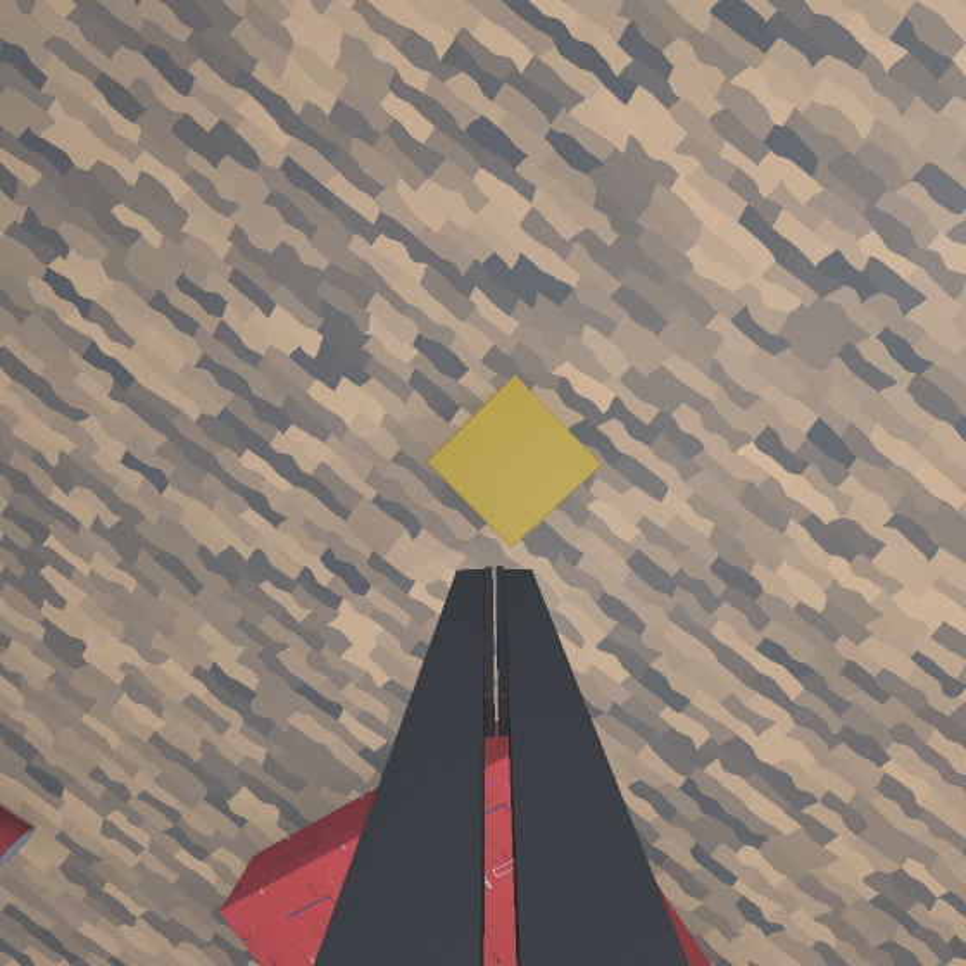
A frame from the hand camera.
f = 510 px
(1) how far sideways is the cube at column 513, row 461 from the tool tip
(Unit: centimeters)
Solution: 1.1 centimeters right
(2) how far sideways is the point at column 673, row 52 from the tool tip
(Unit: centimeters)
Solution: 9.4 centimeters right
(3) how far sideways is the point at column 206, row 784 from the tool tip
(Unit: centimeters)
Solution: 19.1 centimeters left
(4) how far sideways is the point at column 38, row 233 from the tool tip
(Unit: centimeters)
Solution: 26.9 centimeters left
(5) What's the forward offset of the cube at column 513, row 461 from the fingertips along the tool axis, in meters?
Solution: approx. 0.121 meters
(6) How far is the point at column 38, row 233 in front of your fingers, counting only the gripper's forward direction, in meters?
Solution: approx. 0.246 meters
